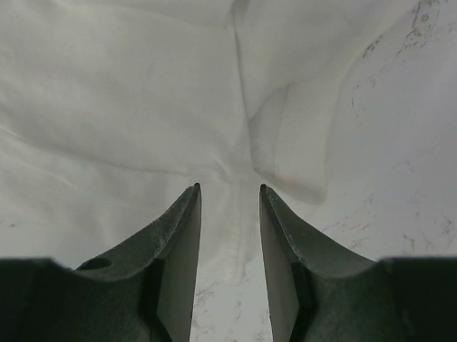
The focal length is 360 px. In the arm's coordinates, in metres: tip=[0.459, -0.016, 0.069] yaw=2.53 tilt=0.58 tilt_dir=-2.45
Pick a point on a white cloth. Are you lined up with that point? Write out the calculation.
White cloth: at (115, 56)
Going straight down, the gripper lands at: (213, 154)
Gap right in the picture ≈ -0.048 m
Gap up in the picture ≈ 0.054 m
Picture right, in the arm's axes = (cos(yaw), sin(yaw)) = (cos(2.53), sin(2.53)) = (-0.819, 0.574)
Picture up, in the arm's axes = (-sin(yaw), cos(yaw)) = (-0.574, -0.819)
Move = gap right × picture right + gap up × picture up = -0.048 × (-0.819, 0.574) + 0.054 × (-0.574, -0.819) = (0.008, -0.072) m
New position = tip + move = (0.459, -0.016) + (0.008, -0.072) = (0.467, -0.088) m
Length of the move = √(0.008² + (-0.072)²) = 0.072 m
Lined up (within 0.02 m)? 0.072 ≥ 0.02, so no
